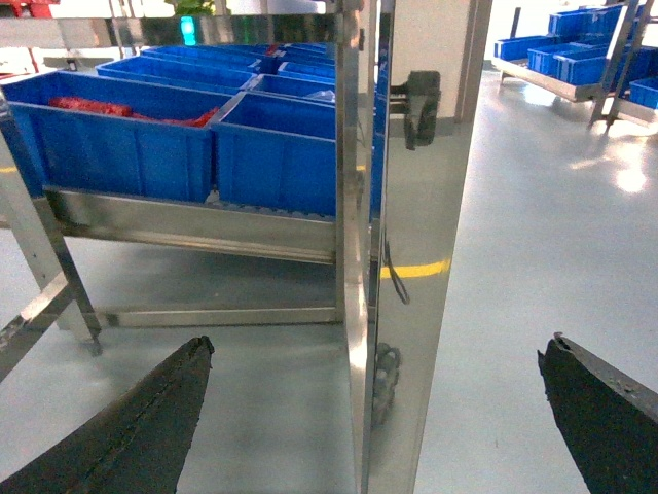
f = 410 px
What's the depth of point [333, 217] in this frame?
922 millimeters
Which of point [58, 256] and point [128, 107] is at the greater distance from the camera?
point [128, 107]
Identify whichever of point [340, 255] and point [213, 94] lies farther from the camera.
point [213, 94]
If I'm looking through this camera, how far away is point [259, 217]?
872 millimeters
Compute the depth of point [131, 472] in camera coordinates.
72 millimeters
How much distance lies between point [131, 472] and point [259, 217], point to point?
818 millimeters
